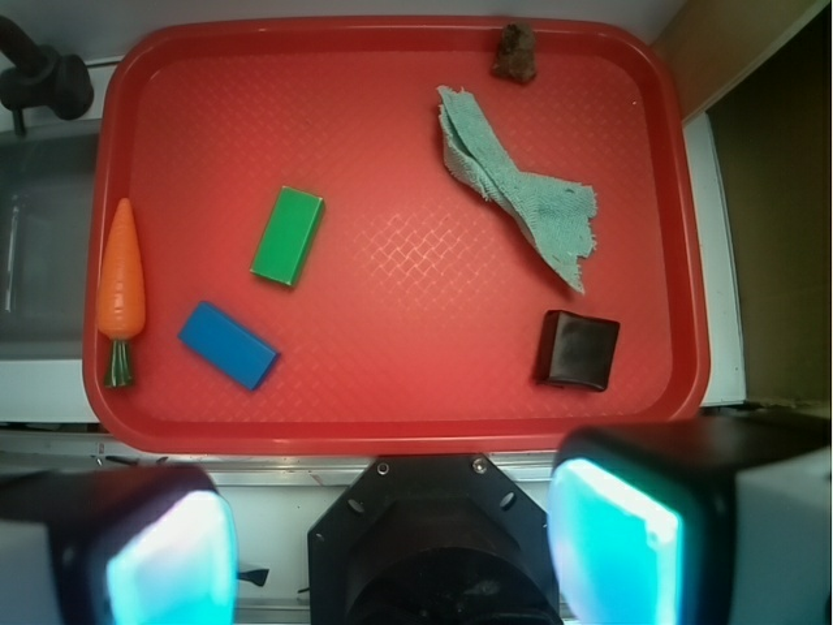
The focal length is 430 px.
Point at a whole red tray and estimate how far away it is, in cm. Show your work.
Location: (405, 431)
Edges: (91, 236), (695, 236)
Size in the image = 695 − 91 = 604 px
Actual size ≈ 40.1 cm
Depth = focal length × actual size ÷ size in the image = 430 × 40.1 ÷ 604 = 28.5 cm
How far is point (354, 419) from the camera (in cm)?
27.9
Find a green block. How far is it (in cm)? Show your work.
Location: (288, 235)
Edges: (271, 280), (305, 192)
Size in the image = √((305 − 271)² + (280 − 192)²) = 94 px
Actual size ≈ 6.1 cm
Depth = focal length × actual size ÷ size in the image = 430 × 6.1 ÷ 94 = 27.9 cm
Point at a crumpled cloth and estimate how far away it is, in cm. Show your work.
Location: (521, 195)
Edges: (441, 104), (592, 249)
Size in the image = √((592 − 441)² + (249 − 104)²) = 209 px
Actual size ≈ 13.9 cm
Depth = focal length × actual size ÷ size in the image = 430 × 13.9 ÷ 209 = 28.6 cm
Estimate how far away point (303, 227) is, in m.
0.276
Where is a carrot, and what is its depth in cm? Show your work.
Location: (119, 279)
Edges: (121, 201), (121, 387)
Size in the image = 387 − 201 = 186 px
Actual size ≈ 12.3 cm
Depth = focal length × actual size ÷ size in the image = 430 × 12.3 ÷ 186 = 28.4 cm
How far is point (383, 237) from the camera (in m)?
0.286
